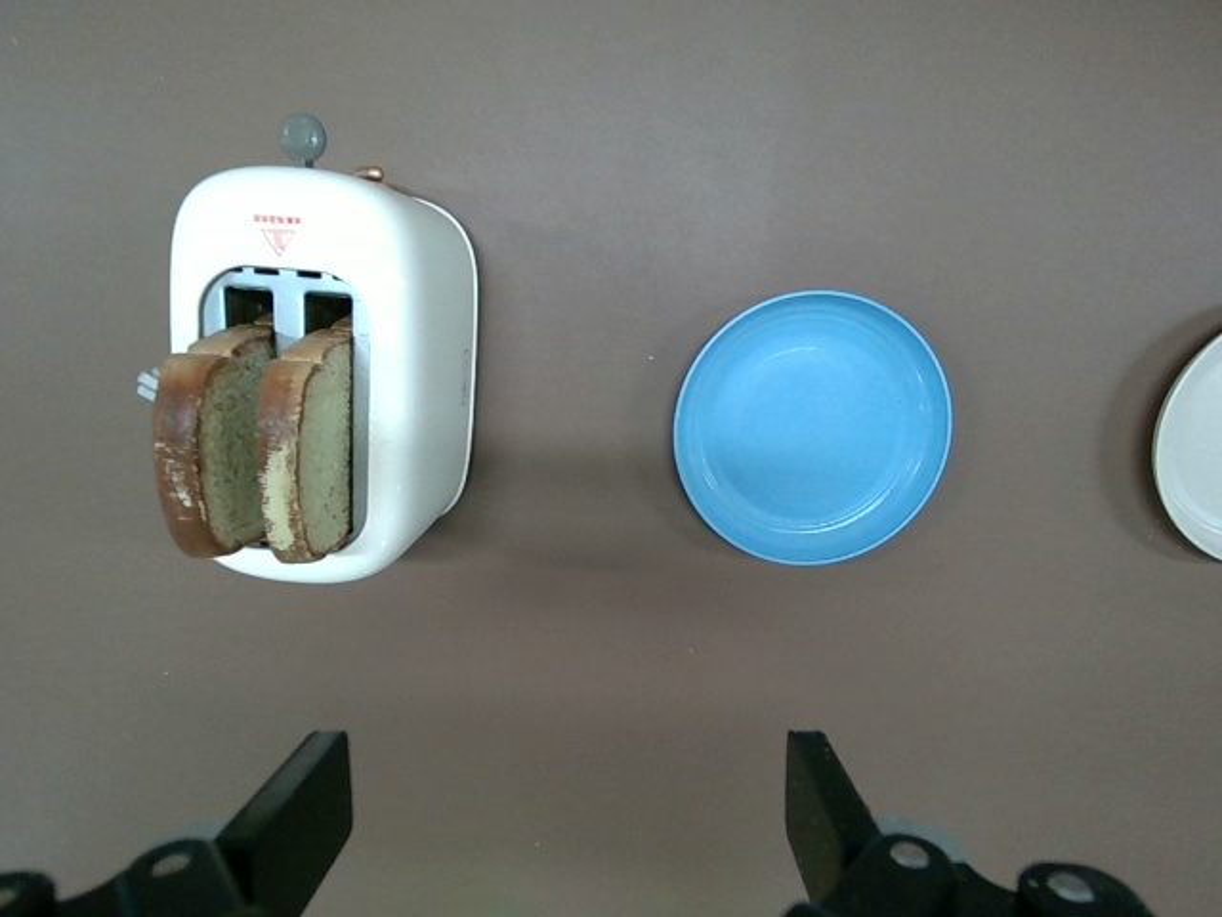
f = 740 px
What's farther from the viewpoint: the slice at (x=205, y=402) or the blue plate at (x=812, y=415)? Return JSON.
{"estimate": "blue plate"}

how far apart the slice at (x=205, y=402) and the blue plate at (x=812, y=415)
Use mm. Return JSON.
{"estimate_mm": 393}

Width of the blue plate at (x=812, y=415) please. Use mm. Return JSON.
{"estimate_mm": 197}

